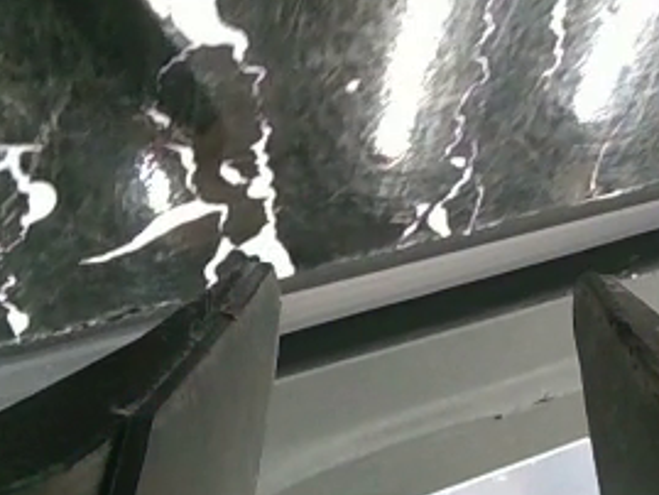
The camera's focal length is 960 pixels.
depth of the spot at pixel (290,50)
Approximately 13.7 centimetres
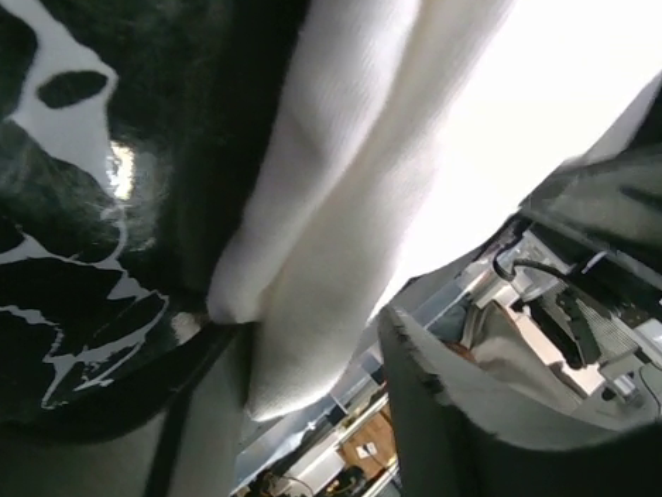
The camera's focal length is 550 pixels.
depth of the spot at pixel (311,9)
Approximately 7.0 centimetres
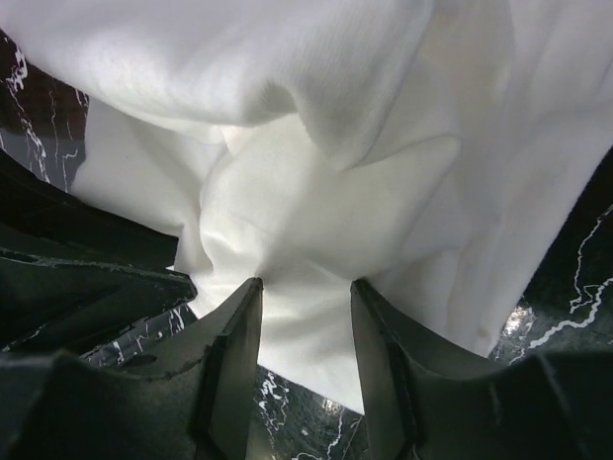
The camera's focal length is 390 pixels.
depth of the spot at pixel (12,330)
Approximately 15.5 centimetres
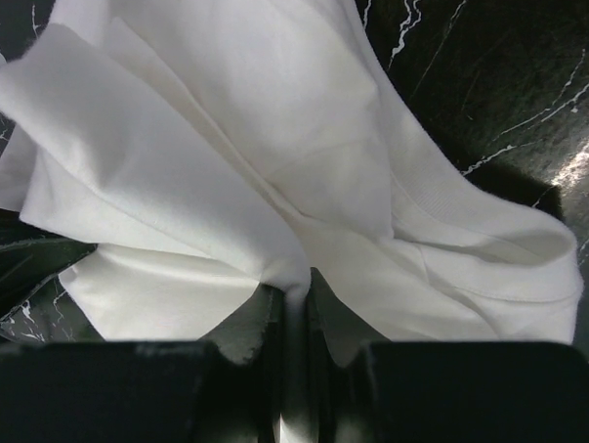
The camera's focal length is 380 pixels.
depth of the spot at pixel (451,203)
Approximately 13.2 centimetres
